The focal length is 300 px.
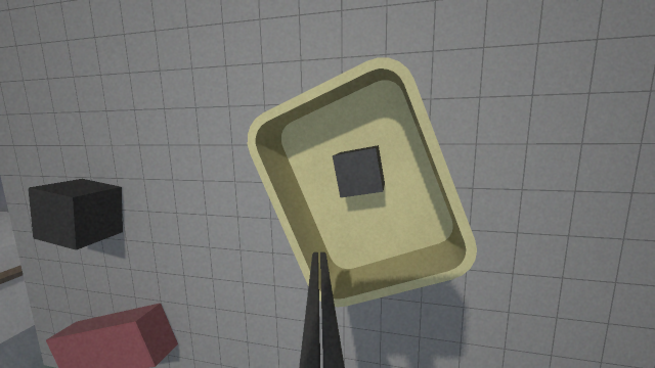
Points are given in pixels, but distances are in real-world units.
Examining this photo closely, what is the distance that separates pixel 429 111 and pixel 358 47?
49mm

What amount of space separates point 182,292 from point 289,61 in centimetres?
17.4

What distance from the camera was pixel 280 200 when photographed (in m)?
0.14

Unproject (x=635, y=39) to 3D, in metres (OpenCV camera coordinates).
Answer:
(0.132, -0.062, 0.127)

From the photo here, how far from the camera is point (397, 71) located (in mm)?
119

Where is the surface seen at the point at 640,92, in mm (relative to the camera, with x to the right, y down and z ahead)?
(137, -40, 130)

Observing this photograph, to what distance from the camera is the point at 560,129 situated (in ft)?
0.46

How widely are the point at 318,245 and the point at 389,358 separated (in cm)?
8.7

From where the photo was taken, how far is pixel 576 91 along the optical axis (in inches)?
5.33

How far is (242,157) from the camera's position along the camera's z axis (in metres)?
0.18

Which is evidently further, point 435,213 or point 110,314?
point 110,314

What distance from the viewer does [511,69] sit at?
14.0cm

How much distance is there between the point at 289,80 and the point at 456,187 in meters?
0.11

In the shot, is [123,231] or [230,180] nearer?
[230,180]

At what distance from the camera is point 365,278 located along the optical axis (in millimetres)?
155

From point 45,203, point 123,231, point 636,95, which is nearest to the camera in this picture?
point 636,95

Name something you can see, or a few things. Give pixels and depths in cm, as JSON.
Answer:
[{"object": "tray", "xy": [372, 226], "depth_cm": 16.7}, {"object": "block", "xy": [359, 172], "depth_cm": 14.1}]

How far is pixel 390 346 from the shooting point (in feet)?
0.59
